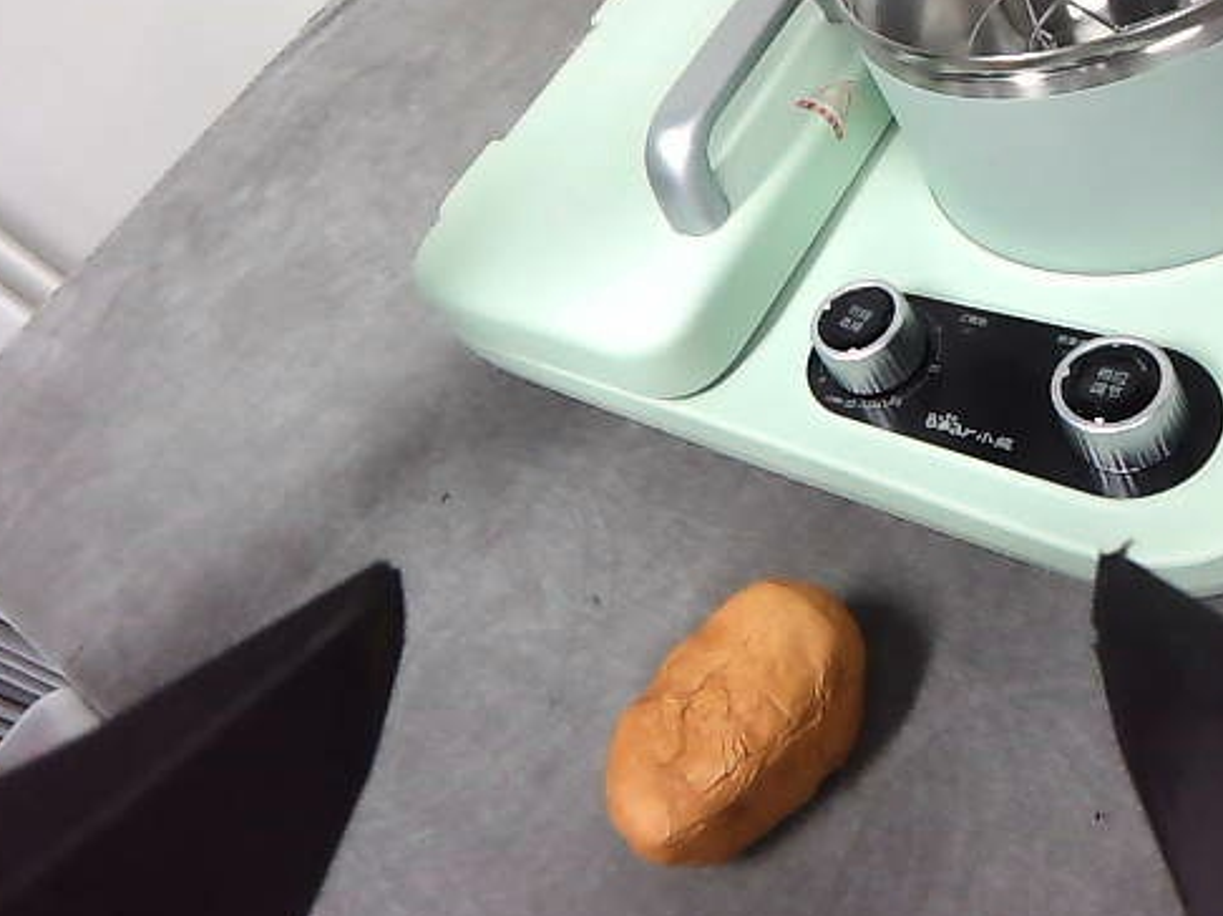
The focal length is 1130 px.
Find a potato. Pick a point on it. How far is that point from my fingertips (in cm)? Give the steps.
Where the fingertips would meet: pixel (756, 596), depth ≈ 12.3 cm
Potato: pixel (746, 715), depth ≈ 33.2 cm
Forward = object depth - fingertip depth = 33.2 - 12.3 = 20.9 cm
Right of the fingertips ≈ -0.1 cm
Down from the fingertips ≈ 8.5 cm
Distance = √(forward² + right² + down²) = √(20.9² + (-0.1)² + 8.5²) = 22.6 cm
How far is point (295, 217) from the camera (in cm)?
73.6
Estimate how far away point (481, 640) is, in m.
0.455
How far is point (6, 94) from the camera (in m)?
1.386
